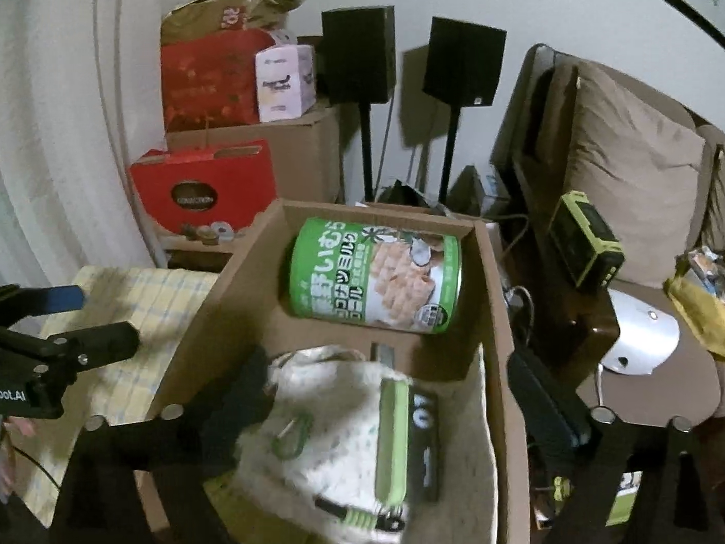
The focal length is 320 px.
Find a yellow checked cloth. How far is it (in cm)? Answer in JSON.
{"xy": [158, 300], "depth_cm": 32.0}
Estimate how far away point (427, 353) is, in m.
0.301
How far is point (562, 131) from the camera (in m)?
0.689
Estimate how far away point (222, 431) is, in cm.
6.4
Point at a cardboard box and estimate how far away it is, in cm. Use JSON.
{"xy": [285, 70], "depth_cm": 52.8}
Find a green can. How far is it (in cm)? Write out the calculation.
Pixel: (353, 272)
Edges: (291, 264), (459, 287)
Size in pixels = √((459 − 291)² + (287 − 264)²) = 170 px
Real size ≈ 13.9 cm
Distance = focal length × real size / size in pixels = 320 × 13.9 / 170 = 26.2 cm
